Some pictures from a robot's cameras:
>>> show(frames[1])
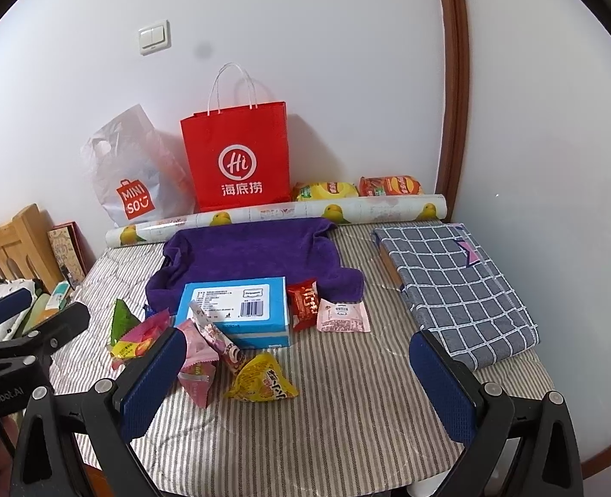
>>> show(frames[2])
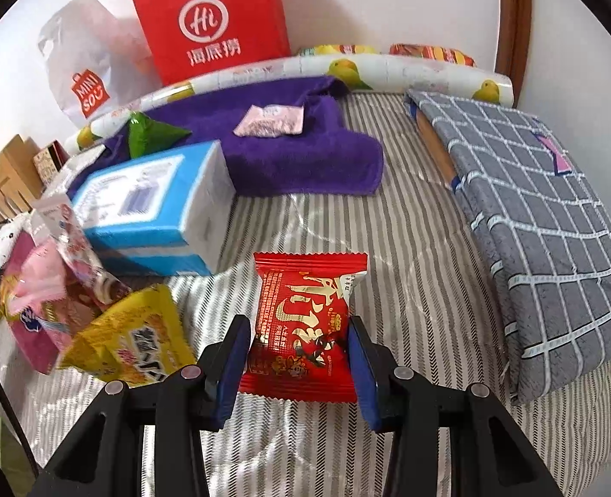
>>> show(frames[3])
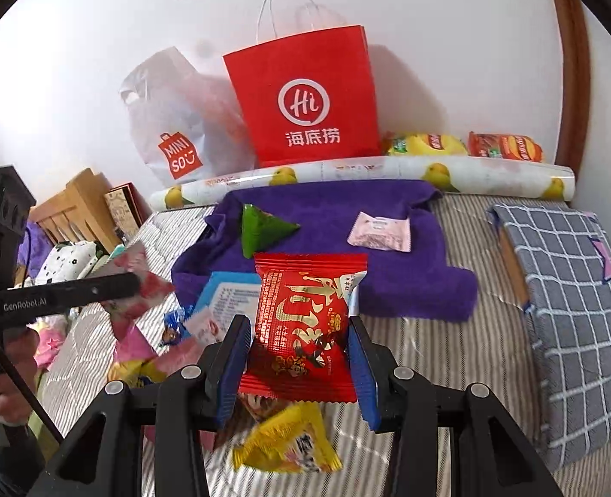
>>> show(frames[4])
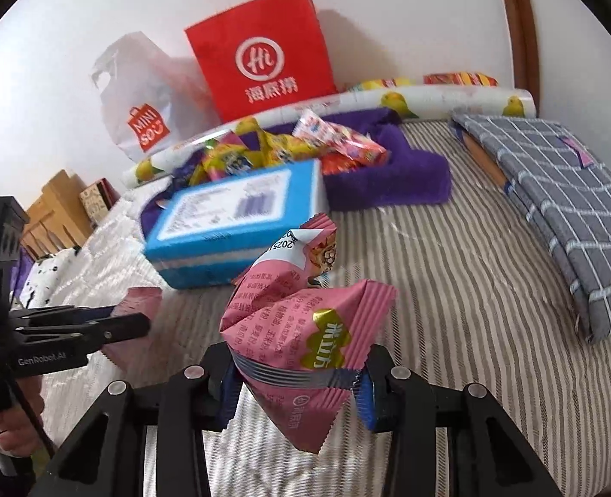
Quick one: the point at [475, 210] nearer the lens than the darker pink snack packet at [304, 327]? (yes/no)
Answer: no
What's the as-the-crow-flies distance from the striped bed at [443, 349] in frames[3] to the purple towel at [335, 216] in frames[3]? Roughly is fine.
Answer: Somewhere around 10 inches.
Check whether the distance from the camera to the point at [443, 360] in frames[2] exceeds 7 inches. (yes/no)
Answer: no
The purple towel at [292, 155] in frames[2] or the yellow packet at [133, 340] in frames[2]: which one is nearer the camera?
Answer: The yellow packet is closer to the camera.
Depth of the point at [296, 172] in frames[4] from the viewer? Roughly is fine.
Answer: It's roughly 8 inches from the lens.
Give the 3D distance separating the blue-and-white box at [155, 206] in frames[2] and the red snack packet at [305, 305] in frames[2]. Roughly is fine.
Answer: Approximately 4 inches.
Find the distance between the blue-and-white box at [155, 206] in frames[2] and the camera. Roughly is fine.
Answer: The camera is 6 inches from the blue-and-white box at [155, 206] in frames[2].
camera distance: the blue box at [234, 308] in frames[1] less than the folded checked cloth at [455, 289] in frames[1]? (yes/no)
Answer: yes
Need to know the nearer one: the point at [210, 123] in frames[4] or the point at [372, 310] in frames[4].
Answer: Closer: the point at [372, 310] in frames[4]
